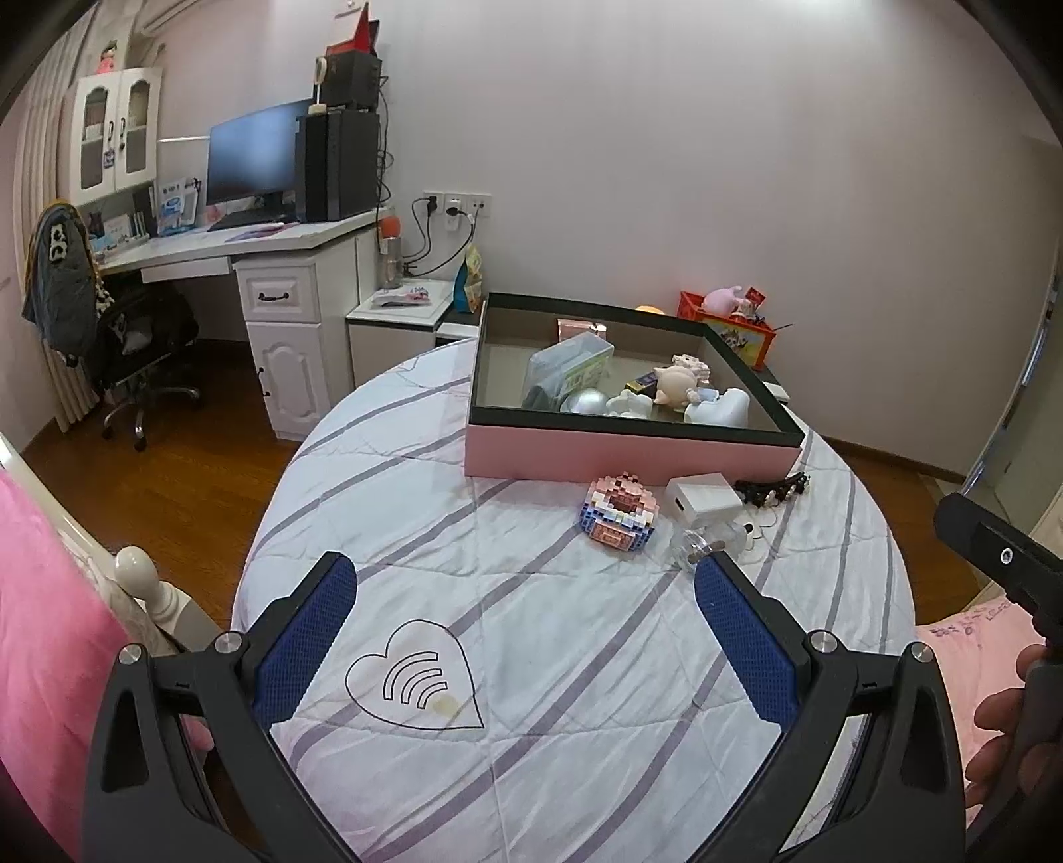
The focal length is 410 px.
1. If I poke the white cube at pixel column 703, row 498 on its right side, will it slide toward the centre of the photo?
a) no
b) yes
b)
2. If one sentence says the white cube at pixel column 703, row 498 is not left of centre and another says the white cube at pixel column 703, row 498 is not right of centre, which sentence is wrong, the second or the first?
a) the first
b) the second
b)
